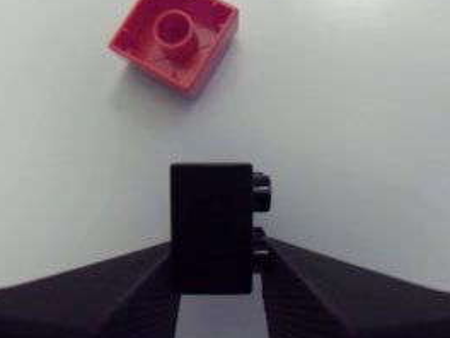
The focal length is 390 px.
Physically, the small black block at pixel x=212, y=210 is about 3.3 centimeters in length.
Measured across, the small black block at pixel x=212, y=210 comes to 2.0 centimeters.
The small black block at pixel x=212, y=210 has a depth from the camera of 9.5 centimeters.
